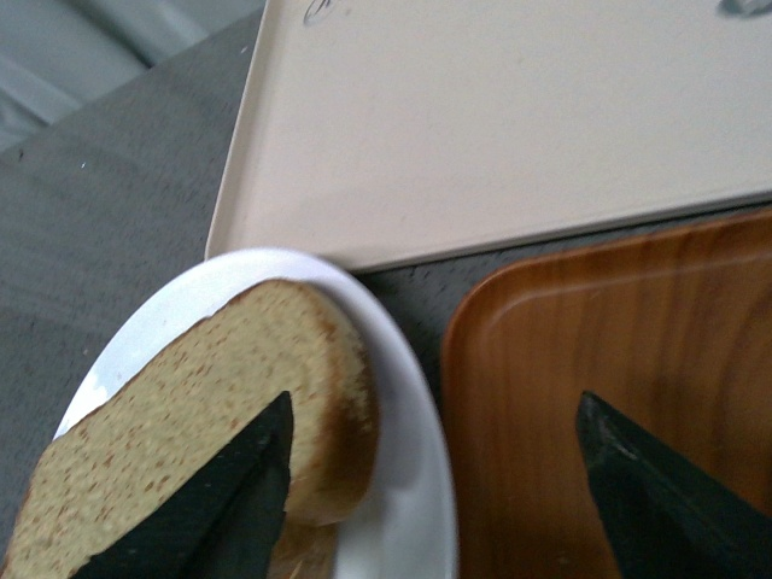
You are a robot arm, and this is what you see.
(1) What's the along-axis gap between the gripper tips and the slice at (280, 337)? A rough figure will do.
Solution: 50 mm
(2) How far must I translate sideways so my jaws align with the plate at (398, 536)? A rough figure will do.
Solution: left 5 mm
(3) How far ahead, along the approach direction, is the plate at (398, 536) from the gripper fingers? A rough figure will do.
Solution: 10 mm
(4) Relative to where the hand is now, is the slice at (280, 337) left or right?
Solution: left
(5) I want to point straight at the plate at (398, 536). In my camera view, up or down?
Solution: down
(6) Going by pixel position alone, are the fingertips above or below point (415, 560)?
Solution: above
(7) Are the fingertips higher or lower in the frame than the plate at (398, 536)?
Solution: higher
